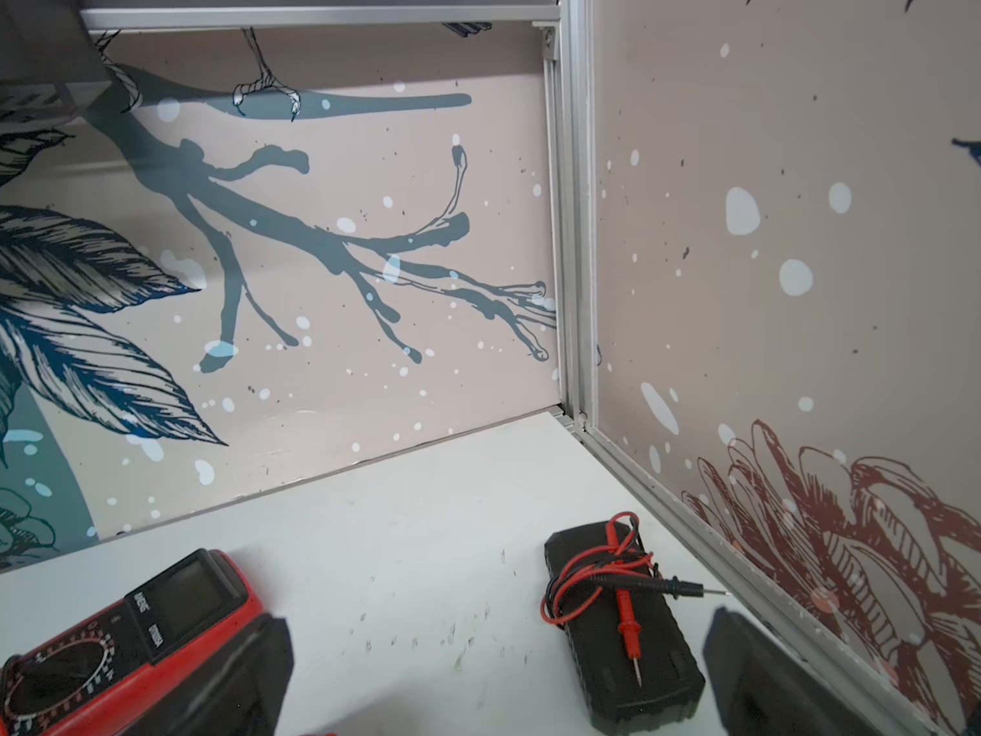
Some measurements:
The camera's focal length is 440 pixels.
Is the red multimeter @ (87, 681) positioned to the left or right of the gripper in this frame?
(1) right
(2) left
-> (2) left
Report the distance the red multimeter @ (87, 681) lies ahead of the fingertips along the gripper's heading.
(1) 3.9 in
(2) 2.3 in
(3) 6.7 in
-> (1) 3.9 in
